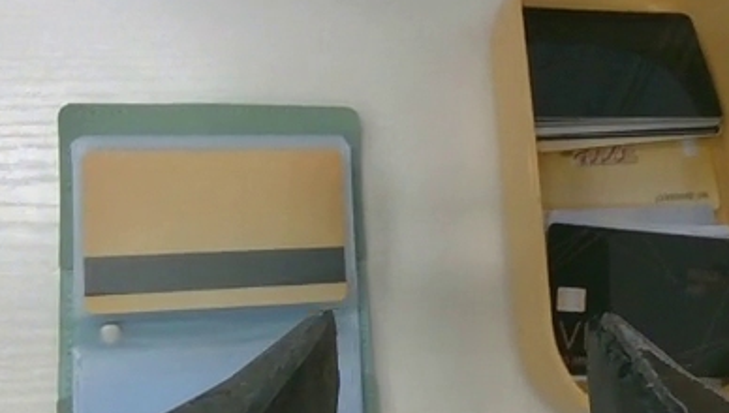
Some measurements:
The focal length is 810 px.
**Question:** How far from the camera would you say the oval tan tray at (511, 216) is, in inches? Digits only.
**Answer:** 11.9

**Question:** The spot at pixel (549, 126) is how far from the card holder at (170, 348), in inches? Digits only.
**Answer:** 6.2

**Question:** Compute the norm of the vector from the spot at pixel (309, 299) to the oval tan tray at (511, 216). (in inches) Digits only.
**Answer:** 3.2

